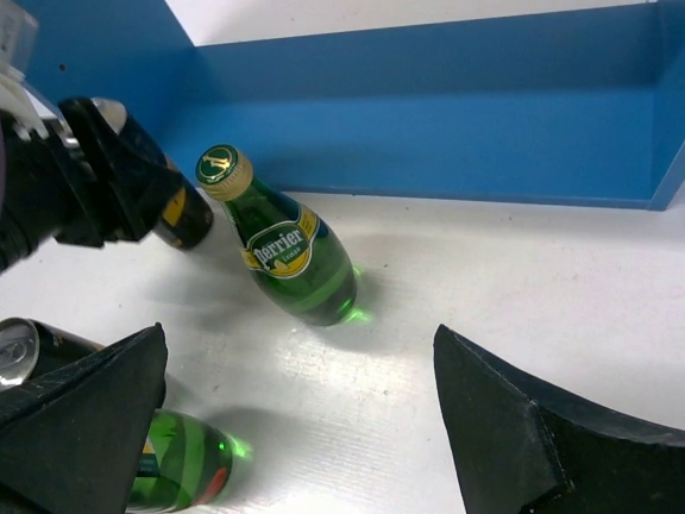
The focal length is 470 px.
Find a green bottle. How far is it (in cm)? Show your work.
Pixel: (295, 256)
Edge pixels: (244, 261), (306, 207)
Apparent size = sqrt((306 - 244)^2 + (261 - 207)^2) = 82 px
Actual size: about 5.2 cm
Distance = focal length * actual size / apparent size = 470 * 5.2 / 82 = 29.8 cm
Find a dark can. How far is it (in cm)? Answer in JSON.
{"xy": [20, 350], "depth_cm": 29.2}
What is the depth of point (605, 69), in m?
0.389
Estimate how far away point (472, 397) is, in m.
0.111
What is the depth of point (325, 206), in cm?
43.9
